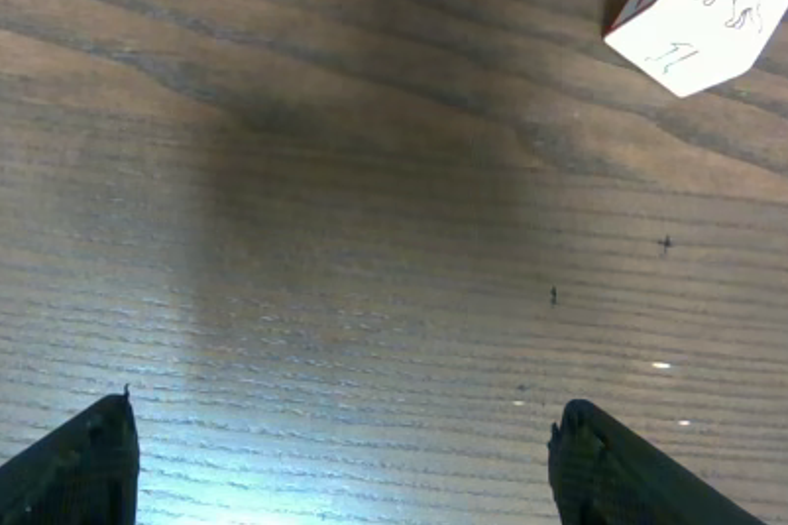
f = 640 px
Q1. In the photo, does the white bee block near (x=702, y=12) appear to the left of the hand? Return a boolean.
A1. False

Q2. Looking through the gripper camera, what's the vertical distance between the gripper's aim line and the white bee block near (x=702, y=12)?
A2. Up by 45 millimetres.

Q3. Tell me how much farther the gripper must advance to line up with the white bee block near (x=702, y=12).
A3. Roughly 97 millimetres.

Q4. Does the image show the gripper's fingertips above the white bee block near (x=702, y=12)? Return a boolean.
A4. False.

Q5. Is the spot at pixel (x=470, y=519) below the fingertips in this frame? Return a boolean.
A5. True.

